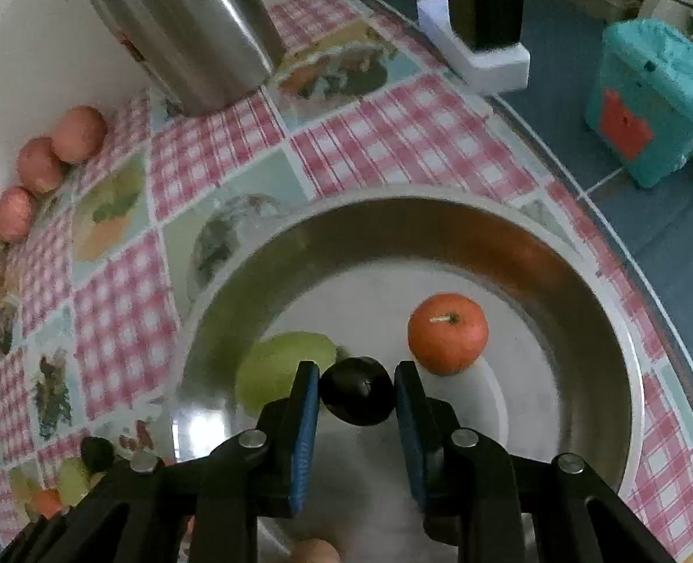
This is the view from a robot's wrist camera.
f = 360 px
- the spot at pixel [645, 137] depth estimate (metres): 0.140
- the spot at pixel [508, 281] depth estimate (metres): 0.167
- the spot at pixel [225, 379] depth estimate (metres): 0.190
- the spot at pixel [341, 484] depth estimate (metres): 0.166
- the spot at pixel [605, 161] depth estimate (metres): 0.181
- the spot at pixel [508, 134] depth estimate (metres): 0.203
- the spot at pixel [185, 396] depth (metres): 0.174
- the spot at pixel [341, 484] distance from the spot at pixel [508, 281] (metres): 0.136
